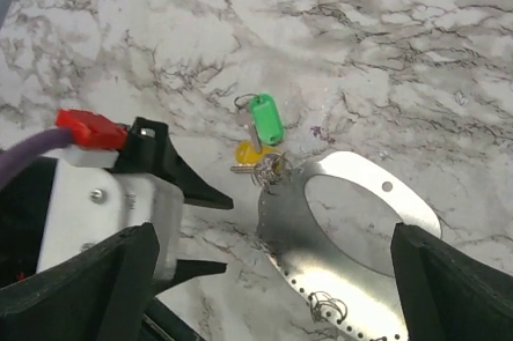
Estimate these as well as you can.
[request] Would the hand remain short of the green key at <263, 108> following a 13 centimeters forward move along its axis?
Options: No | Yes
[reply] Yes
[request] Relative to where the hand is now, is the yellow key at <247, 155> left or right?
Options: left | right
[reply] left
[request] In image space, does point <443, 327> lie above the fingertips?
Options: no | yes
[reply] no
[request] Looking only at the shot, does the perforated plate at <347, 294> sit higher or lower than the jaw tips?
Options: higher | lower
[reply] lower
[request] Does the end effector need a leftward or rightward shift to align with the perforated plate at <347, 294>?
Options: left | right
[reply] right
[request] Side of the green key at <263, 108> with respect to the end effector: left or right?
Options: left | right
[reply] left
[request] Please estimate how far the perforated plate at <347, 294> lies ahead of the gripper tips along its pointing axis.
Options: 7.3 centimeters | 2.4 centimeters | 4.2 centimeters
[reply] 7.3 centimeters
